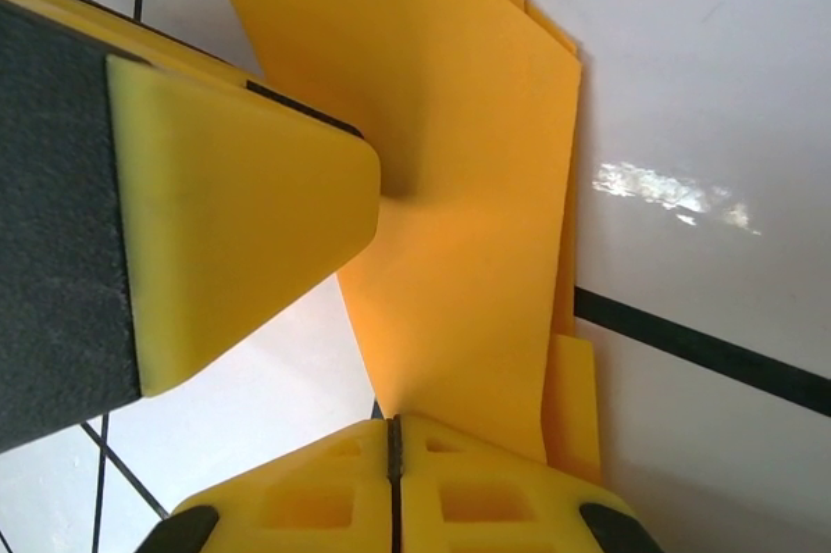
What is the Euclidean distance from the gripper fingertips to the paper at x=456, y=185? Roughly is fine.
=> About 0.05 meters from the paper at x=456, y=185.
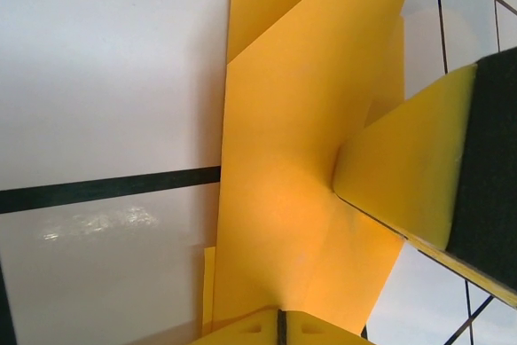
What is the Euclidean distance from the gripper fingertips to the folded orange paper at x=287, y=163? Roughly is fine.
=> About 0.04 meters from the folded orange paper at x=287, y=163.
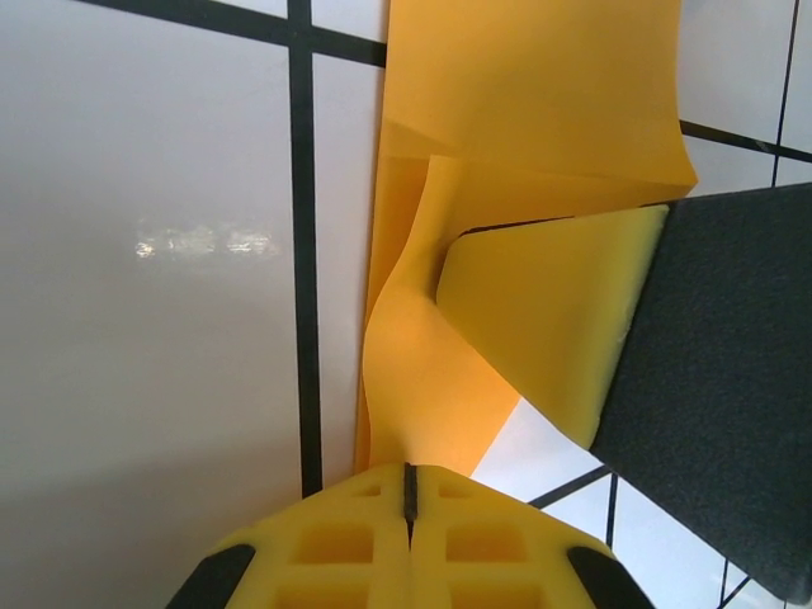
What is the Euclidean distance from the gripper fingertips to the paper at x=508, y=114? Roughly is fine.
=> About 0.08 meters from the paper at x=508, y=114.
